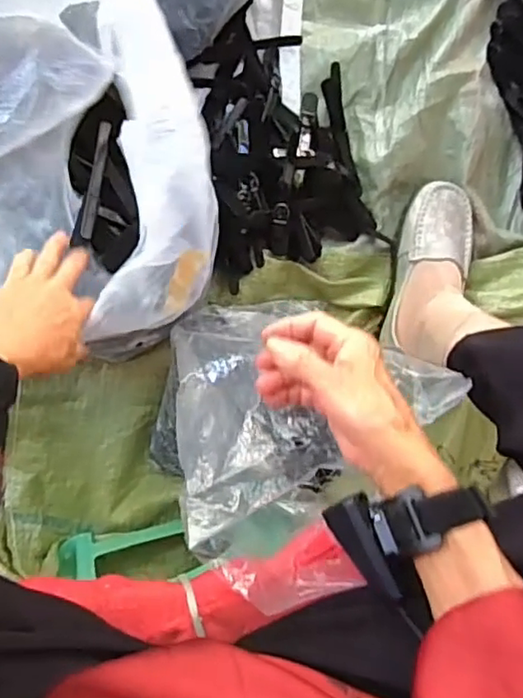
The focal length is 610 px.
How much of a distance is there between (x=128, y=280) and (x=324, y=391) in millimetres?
189

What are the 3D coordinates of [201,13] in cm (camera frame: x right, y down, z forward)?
(-5.8, -31.1, 56.5)

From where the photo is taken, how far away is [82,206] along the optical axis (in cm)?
52.9

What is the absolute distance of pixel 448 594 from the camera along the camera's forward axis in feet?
1.19

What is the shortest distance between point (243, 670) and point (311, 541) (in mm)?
166

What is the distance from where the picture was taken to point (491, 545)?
1.176 feet

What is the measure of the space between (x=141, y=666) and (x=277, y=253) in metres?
0.43

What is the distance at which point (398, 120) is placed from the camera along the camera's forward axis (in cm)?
66.8

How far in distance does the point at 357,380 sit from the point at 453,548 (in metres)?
0.11

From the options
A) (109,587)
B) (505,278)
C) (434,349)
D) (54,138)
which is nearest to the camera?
(109,587)

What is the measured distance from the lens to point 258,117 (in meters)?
0.62

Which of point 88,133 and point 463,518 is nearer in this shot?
point 463,518

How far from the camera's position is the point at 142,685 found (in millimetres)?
320

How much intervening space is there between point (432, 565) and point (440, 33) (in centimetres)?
55.3

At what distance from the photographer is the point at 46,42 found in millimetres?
468

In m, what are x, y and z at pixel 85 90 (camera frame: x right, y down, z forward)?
(-0.151, -0.220, 0.507)

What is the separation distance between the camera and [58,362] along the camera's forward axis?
0.43 m

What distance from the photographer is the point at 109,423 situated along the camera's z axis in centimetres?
64.5

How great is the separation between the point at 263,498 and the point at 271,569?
73 mm

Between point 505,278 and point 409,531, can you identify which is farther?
point 505,278

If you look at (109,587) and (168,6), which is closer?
(109,587)

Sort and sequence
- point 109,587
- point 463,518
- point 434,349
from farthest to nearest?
1. point 434,349
2. point 109,587
3. point 463,518

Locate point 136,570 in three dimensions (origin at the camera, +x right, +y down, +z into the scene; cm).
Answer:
(-13.7, 24.1, 64.5)
